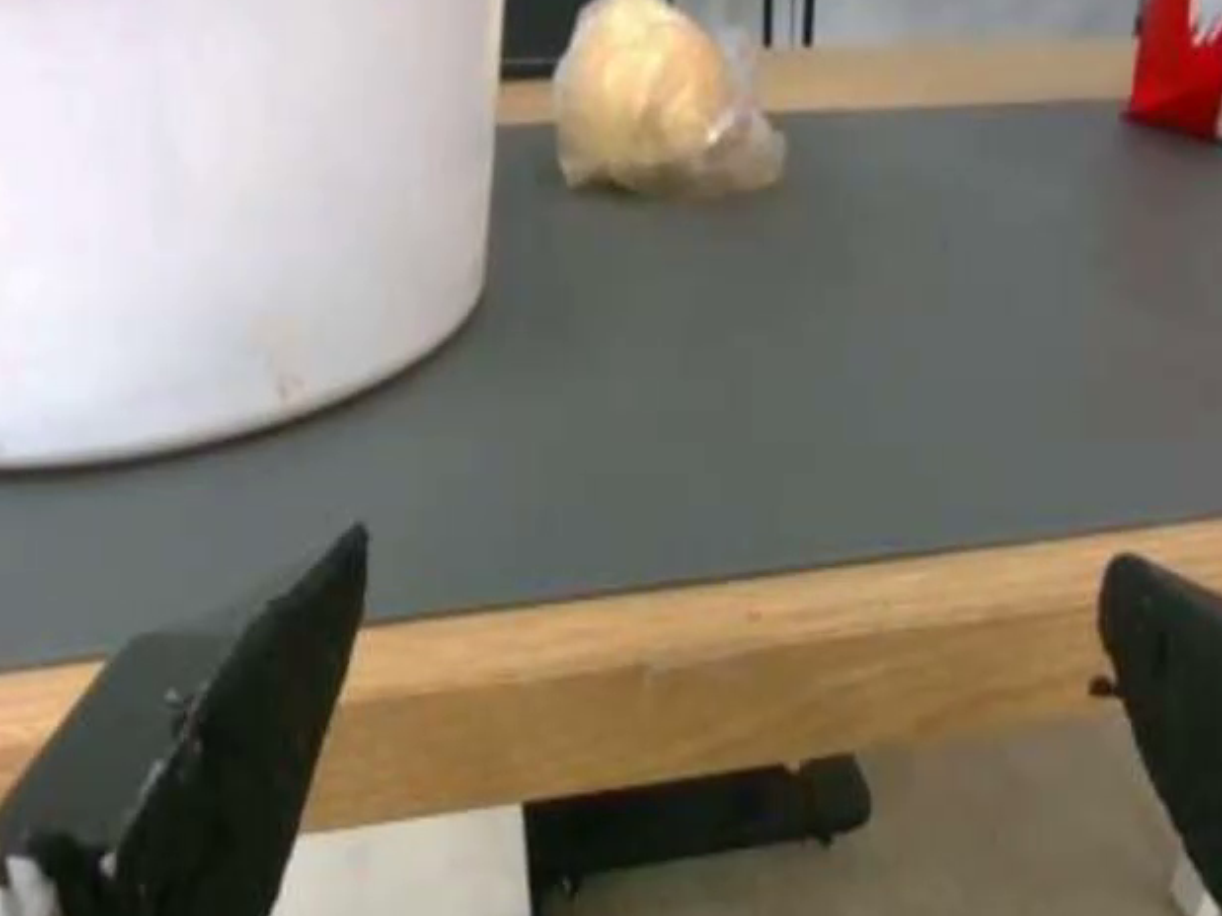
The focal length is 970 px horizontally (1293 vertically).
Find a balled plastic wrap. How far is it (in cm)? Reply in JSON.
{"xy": [654, 103], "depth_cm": 39.0}
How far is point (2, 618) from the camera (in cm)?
19.5
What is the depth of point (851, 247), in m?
0.367
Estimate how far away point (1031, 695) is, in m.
0.212
